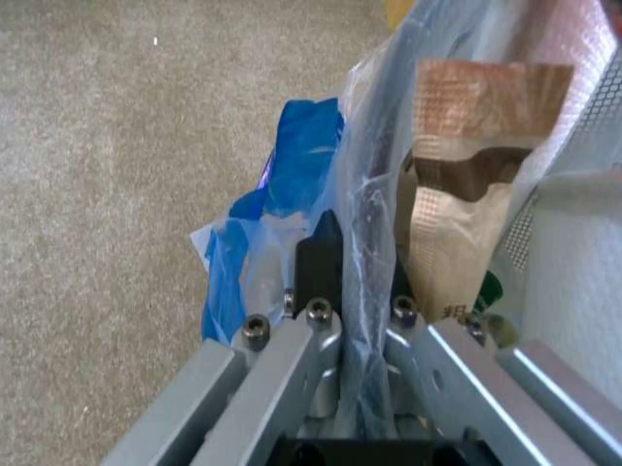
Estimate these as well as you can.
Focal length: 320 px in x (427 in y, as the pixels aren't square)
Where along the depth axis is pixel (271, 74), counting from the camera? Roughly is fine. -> 52 centimetres
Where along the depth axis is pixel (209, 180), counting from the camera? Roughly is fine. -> 42 centimetres
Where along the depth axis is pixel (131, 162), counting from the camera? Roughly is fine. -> 40 centimetres
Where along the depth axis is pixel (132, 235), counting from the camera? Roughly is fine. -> 37 centimetres
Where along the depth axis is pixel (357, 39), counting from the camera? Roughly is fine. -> 61 centimetres
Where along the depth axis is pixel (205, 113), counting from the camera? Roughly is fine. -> 46 centimetres
